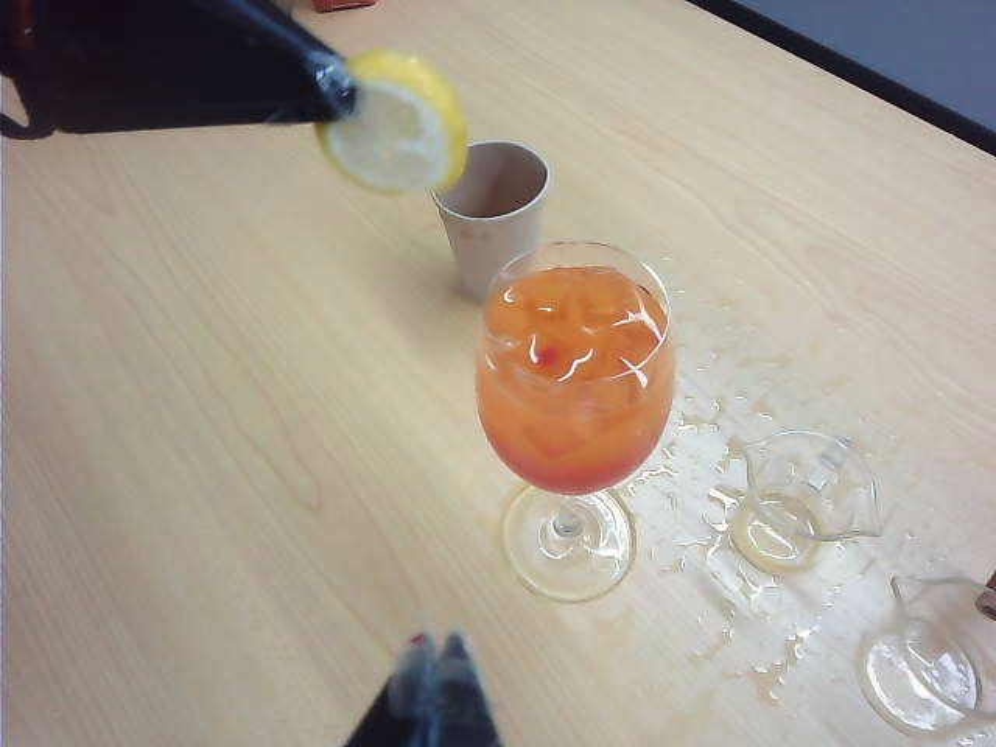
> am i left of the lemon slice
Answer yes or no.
No.
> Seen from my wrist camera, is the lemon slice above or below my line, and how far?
32 mm up.
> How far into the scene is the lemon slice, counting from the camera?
203 mm.
